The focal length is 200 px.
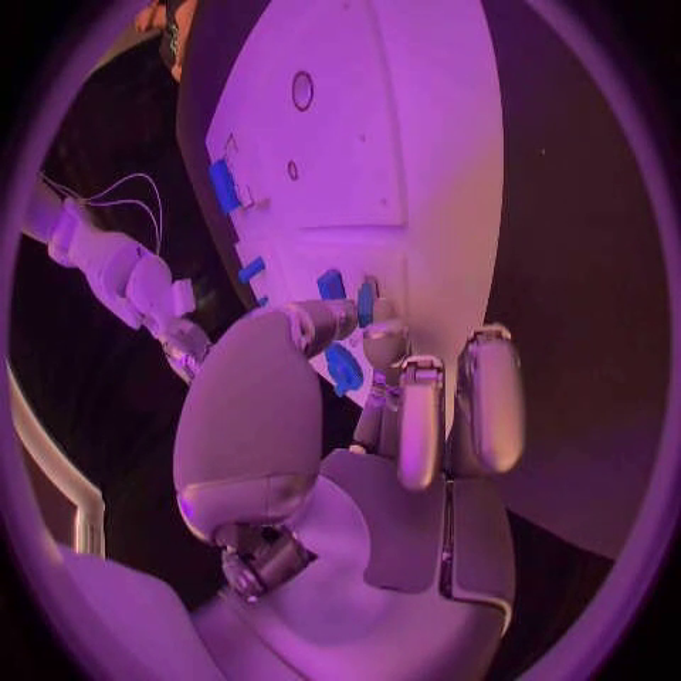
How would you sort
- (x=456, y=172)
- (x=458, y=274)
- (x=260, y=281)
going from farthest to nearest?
1. (x=260, y=281)
2. (x=458, y=274)
3. (x=456, y=172)

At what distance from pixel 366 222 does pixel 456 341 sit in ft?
0.277

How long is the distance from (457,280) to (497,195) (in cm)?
4.3

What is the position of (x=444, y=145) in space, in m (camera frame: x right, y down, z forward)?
(0.046, -0.071, 0.063)

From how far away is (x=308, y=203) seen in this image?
135 mm

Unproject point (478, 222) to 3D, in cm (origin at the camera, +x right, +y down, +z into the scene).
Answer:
(6.4, -4.5, 7.2)

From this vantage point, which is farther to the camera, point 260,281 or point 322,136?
point 260,281

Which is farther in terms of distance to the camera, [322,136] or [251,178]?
[251,178]

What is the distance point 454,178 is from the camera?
2.71 inches

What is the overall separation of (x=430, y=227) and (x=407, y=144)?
0.122ft

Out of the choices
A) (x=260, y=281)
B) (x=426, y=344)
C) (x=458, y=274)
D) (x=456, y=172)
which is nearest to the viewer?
(x=456, y=172)

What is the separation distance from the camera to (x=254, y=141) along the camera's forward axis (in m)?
0.137

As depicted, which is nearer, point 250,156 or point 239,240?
point 250,156

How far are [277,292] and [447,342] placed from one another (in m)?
0.231

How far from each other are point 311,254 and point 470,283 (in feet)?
0.448

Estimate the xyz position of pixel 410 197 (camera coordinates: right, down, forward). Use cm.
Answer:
(3.5, -6.1, 8.8)

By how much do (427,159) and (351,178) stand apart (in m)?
0.046

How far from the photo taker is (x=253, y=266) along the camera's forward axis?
23.4cm

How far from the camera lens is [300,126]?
0.100 m

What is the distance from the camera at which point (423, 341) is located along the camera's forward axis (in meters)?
0.134

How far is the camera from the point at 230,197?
200mm

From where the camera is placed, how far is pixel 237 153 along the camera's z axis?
0.142 m

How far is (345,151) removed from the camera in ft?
0.300
